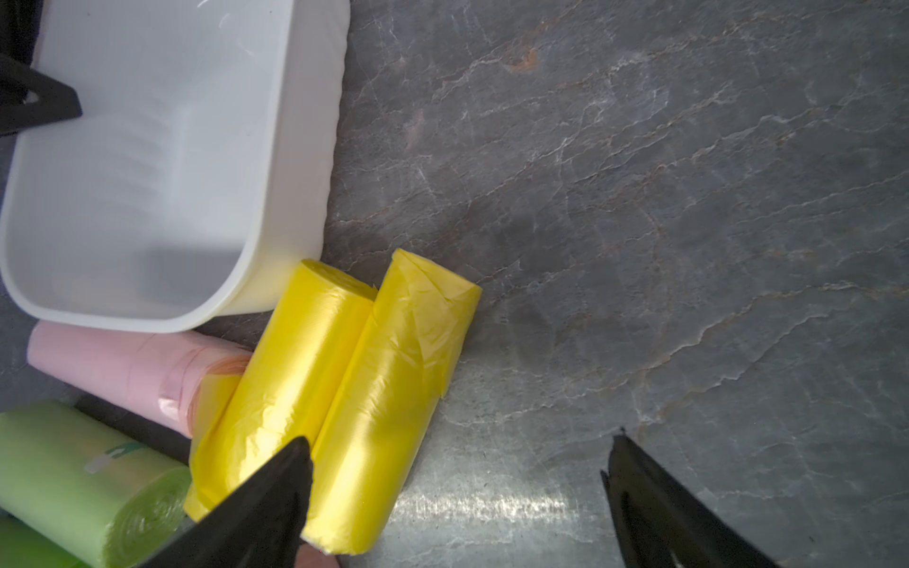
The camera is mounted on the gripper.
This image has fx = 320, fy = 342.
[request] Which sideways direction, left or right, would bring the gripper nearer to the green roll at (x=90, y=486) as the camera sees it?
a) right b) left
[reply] b
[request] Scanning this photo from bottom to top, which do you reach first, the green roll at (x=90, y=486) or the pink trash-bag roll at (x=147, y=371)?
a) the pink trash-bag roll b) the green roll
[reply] b
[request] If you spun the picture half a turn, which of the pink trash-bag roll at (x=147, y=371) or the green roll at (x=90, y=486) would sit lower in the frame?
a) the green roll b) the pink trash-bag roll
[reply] b
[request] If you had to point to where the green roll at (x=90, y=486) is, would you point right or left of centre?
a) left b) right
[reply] a
